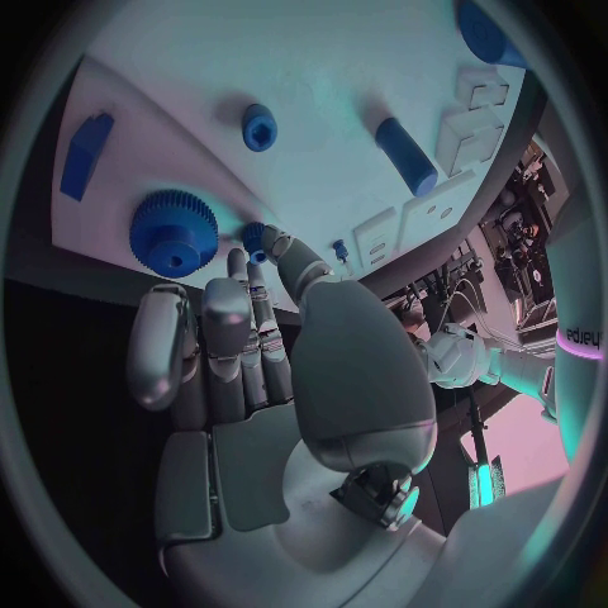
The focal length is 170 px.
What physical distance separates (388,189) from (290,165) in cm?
10.4

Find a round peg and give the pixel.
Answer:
[259, 128]

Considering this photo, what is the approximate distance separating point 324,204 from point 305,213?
17mm

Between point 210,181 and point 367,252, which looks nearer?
point 210,181

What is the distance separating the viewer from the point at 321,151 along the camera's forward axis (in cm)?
7.8

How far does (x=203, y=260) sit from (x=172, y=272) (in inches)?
0.93

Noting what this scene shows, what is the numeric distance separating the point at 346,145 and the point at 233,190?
0.070 m

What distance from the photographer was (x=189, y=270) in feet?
0.339

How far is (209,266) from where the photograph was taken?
0.472 feet

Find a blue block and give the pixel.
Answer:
(85,152)

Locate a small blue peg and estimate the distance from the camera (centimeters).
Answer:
(257, 236), 11.7 centimeters

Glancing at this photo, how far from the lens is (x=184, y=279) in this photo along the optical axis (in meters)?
0.144

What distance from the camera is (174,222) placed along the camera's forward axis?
0.257 ft

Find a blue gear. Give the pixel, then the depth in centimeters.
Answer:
(172,231), 7.9 centimeters

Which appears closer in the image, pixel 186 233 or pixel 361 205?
pixel 186 233

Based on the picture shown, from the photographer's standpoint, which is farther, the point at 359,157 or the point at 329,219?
the point at 329,219

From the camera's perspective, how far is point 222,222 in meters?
0.109

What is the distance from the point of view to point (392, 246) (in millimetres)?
229

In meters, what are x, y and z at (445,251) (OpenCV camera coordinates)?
(0.438, -0.126, 0.394)

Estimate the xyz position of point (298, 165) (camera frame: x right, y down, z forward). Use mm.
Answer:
(-1, -61, 82)

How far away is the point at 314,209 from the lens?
0.413 feet
